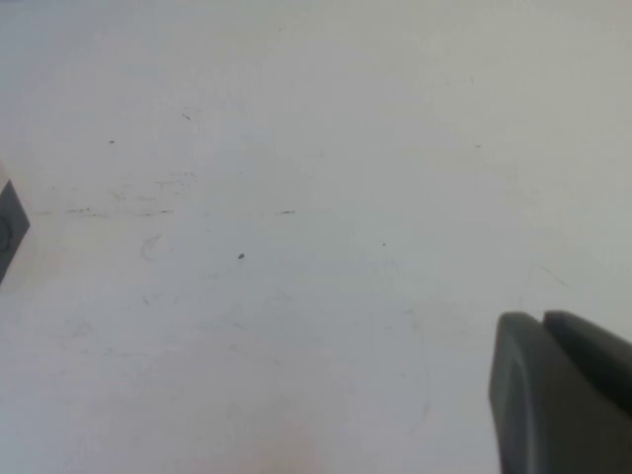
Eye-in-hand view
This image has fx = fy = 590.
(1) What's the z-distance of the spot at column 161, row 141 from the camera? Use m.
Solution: About 0.444m from the camera.
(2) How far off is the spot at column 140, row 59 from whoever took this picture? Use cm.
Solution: About 53.0cm.
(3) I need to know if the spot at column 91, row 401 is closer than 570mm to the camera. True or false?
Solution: True
